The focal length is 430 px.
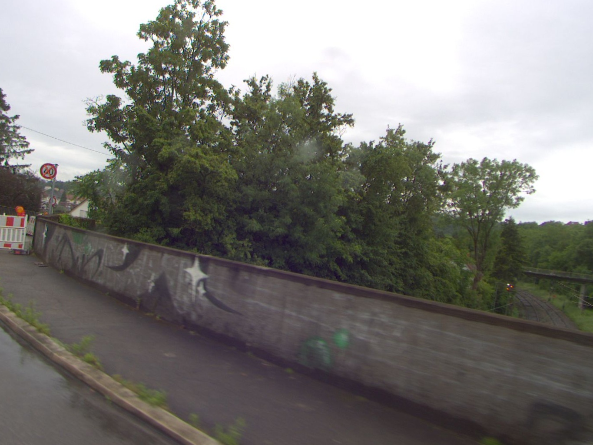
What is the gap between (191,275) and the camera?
230 inches

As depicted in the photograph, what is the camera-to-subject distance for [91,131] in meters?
22.2

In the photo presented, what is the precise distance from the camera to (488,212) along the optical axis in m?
55.4

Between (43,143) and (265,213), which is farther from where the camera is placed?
(265,213)

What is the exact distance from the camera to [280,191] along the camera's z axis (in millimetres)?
25282

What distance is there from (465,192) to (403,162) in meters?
25.4

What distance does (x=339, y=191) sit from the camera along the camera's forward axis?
2384cm

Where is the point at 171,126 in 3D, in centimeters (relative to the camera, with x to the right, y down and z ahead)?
(-564, -415, 1907)

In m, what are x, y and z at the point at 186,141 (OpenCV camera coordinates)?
(-4.91, -3.45, 18.85)

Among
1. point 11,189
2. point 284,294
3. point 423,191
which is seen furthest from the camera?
point 11,189

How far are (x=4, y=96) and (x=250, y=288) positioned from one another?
50.9 meters

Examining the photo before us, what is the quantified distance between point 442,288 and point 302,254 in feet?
73.6

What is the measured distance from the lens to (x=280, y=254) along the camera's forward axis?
21539mm

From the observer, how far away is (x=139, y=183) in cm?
2167

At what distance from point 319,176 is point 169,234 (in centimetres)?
791

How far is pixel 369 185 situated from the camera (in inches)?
1239

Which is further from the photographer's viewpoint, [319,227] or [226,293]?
[319,227]

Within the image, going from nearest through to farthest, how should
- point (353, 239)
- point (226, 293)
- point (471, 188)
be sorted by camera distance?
1. point (226, 293)
2. point (353, 239)
3. point (471, 188)

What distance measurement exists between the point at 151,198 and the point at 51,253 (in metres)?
8.89

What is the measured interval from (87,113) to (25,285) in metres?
16.8

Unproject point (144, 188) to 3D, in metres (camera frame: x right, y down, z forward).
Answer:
(-7.25, -1.57, 19.95)

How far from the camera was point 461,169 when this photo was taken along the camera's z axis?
179 ft

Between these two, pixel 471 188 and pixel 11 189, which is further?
pixel 471 188
